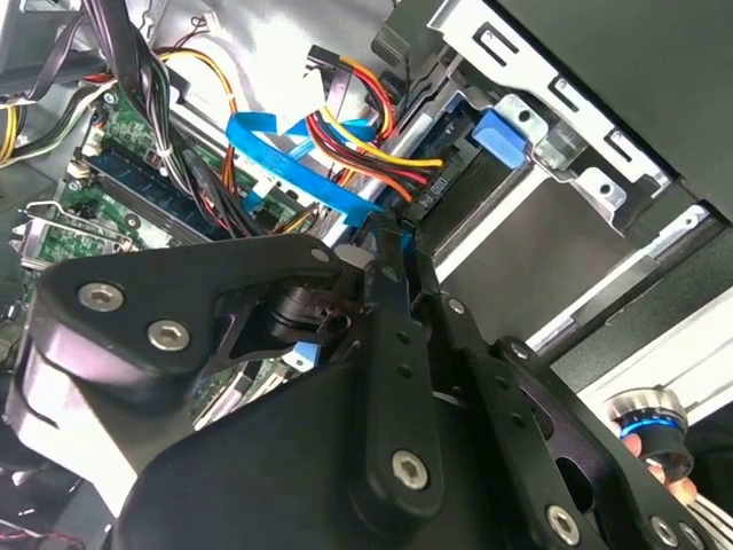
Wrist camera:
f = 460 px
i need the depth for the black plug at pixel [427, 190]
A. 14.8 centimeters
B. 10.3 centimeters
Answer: A
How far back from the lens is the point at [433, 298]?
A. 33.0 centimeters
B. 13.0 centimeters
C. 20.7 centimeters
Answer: B
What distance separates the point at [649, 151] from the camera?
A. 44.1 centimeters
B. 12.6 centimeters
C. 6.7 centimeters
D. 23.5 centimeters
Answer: B
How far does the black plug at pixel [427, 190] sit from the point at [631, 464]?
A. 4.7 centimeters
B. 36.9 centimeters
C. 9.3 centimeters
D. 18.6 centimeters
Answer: C
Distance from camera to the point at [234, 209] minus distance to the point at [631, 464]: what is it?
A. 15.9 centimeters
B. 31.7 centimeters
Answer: A
